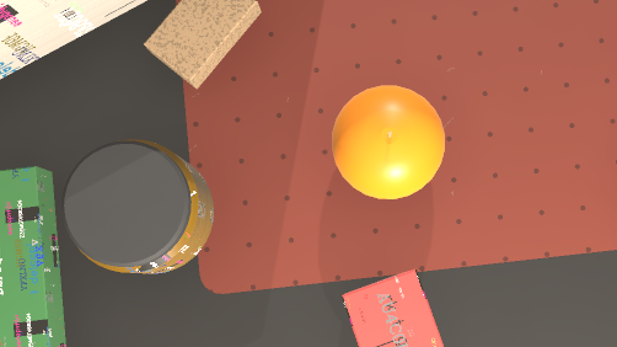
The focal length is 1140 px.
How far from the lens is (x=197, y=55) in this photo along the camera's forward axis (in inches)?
28.22

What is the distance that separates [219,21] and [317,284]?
0.178m

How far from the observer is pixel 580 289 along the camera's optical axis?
0.722 metres

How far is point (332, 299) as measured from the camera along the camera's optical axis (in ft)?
2.392

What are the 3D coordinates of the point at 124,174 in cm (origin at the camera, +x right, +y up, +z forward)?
(-10.3, 0.0, 64.7)

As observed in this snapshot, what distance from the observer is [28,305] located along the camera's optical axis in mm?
699

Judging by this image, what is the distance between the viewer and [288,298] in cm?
73.0

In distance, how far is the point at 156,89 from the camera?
2.452 feet

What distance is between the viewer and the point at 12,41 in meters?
0.698

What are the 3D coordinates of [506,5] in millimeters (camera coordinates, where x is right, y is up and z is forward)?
(131, 111, 742)

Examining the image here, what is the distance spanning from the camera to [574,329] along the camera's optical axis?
2.362ft

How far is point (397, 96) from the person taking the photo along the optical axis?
68.3 cm

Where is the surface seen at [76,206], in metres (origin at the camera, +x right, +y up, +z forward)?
(-0.129, -0.018, 0.646)
